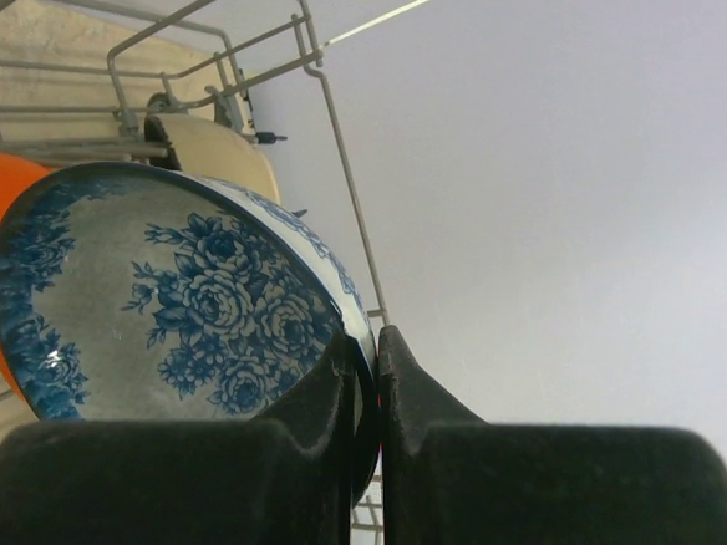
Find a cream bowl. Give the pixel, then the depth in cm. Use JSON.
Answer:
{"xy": [220, 152], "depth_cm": 28.2}

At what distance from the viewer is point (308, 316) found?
153mm

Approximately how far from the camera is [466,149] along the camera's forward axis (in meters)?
0.477

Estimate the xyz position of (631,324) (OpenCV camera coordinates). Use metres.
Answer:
(0.243, 0.047, 0.435)

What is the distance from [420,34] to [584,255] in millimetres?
266

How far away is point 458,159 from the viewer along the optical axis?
481 mm

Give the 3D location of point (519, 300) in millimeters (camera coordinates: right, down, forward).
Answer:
(153, 28, 476)

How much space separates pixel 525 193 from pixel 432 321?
0.161 meters

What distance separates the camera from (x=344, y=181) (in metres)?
0.537

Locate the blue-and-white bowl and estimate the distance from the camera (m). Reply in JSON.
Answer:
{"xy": [166, 302], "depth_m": 0.166}

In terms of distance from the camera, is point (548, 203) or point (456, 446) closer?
point (456, 446)

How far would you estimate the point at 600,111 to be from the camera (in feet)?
1.383

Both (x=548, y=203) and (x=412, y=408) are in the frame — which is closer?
(x=412, y=408)

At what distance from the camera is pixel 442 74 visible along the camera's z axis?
47.6 cm

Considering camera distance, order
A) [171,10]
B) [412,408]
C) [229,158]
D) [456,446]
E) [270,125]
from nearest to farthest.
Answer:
[456,446]
[412,408]
[229,158]
[171,10]
[270,125]

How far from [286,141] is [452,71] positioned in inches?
7.85

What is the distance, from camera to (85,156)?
33.5 centimetres

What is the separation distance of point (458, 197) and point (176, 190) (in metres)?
0.381

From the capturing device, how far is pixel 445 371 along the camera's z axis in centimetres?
52.1
